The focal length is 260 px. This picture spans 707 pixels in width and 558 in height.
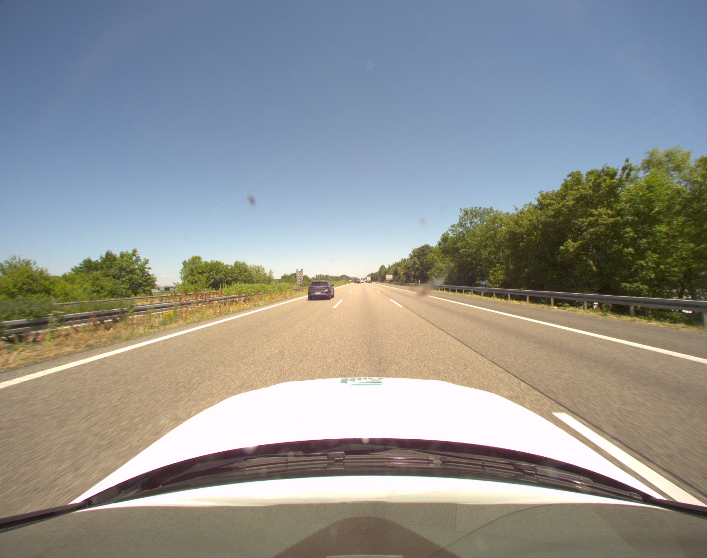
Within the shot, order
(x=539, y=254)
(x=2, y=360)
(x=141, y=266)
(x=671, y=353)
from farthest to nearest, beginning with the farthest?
(x=141, y=266)
(x=539, y=254)
(x=2, y=360)
(x=671, y=353)

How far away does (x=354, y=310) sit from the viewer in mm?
13215

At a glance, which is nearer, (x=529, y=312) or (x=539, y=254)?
(x=529, y=312)

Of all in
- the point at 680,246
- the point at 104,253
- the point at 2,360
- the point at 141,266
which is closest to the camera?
the point at 2,360

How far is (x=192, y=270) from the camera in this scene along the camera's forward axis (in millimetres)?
58110

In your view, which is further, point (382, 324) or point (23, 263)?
point (23, 263)

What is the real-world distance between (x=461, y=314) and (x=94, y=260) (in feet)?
153

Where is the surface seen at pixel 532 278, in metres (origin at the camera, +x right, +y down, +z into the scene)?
(13.64, 0.10, 20.74)

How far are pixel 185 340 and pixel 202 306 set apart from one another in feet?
24.9

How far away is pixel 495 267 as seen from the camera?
27.7 metres

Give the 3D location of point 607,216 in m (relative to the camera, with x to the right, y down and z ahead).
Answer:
(13.17, -3.20, 14.00)

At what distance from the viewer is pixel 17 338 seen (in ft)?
21.2

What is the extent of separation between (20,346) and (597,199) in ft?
79.3

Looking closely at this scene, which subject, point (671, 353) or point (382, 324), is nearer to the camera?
point (671, 353)

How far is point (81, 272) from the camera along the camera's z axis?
36.0 metres

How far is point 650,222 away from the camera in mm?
13363

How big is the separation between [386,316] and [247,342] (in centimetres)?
587

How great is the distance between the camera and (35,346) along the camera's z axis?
18.2ft

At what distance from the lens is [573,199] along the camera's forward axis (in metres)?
16.0

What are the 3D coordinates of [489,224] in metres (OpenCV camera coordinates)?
(14.02, -5.59, 28.27)

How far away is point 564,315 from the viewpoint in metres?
10.1

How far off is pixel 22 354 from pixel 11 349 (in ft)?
1.11

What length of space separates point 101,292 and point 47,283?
5210 millimetres
